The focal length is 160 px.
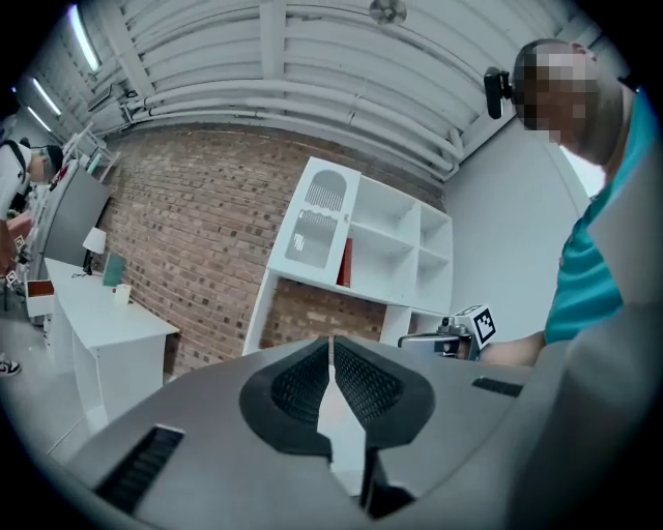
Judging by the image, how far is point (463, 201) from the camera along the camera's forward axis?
112.9 centimetres

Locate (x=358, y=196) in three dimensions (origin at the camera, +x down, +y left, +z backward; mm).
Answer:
(-436, -181, -948)

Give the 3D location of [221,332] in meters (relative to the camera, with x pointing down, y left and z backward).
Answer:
(0.422, 0.667, -0.794)

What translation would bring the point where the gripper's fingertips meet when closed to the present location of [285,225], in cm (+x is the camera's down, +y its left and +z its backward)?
(-22.4, 20.6, -55.0)

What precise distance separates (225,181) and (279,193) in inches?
17.50

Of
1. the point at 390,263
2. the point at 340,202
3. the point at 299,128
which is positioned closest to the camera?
the point at 340,202

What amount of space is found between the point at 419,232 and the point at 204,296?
1349mm

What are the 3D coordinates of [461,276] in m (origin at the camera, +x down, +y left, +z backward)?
(0.104, -1.036, -1.026)

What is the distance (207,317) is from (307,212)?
0.868 metres

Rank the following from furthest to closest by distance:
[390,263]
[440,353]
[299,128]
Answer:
[299,128] > [390,263] > [440,353]

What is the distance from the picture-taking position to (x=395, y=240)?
79.5 cm

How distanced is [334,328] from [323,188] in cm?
80.6

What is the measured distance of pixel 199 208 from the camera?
893mm

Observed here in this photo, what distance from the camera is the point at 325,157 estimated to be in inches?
45.97

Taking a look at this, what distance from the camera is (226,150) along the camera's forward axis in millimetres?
1014

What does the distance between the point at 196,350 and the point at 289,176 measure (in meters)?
1.368

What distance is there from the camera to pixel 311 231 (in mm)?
699

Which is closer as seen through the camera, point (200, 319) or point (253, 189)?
point (200, 319)

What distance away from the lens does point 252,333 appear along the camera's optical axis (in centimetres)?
58.5

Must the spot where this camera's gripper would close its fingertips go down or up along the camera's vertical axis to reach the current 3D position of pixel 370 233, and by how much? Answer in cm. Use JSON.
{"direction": "up", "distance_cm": 21.1}

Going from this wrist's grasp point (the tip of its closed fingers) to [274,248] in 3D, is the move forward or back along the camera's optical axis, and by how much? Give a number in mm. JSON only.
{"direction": "forward", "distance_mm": 521}

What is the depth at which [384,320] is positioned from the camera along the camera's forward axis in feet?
2.988

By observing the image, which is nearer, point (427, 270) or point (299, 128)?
point (427, 270)

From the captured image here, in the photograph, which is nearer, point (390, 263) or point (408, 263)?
point (408, 263)

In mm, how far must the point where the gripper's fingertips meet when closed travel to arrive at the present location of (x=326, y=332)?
885

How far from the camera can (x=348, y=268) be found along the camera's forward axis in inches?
29.71

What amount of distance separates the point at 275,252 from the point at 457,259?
1382 millimetres
